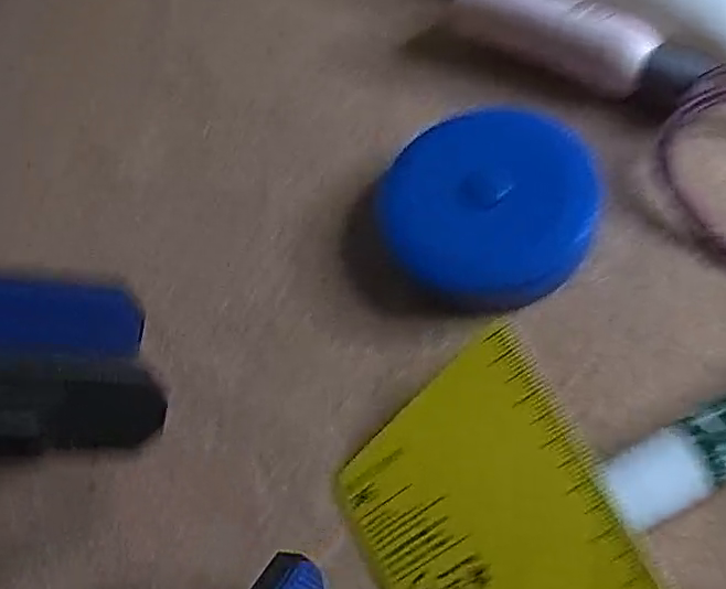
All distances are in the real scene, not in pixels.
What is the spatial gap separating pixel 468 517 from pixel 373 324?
52mm

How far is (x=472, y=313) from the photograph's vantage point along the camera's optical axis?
150mm

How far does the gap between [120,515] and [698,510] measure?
0.135 meters

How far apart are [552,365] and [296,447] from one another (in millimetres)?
59

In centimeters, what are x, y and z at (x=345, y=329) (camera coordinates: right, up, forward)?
(-0.4, -0.8, 15.9)

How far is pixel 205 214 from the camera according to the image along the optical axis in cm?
19.0

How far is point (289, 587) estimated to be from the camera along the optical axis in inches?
4.08

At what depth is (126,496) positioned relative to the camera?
15.9cm

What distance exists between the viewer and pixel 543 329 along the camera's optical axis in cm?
14.3

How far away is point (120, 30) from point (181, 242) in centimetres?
12.8

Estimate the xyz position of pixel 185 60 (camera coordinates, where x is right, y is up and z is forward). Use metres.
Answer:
(-0.067, 0.083, 0.229)

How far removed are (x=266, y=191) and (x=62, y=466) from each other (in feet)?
0.305

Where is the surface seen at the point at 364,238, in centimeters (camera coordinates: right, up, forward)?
(0.0, 1.4, 16.8)

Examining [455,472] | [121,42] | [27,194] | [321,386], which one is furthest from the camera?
[121,42]

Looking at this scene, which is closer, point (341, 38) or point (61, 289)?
point (61, 289)

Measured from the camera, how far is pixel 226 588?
14.1 cm

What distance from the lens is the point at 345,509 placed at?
140 millimetres

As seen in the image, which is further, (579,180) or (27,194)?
(27,194)

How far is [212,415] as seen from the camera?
0.161 metres

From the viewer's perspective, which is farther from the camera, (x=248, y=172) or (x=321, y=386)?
(x=248, y=172)

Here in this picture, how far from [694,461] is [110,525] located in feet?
0.449

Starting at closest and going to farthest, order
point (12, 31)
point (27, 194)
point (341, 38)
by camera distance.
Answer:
1. point (341, 38)
2. point (27, 194)
3. point (12, 31)

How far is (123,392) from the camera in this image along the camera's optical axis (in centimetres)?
11.6
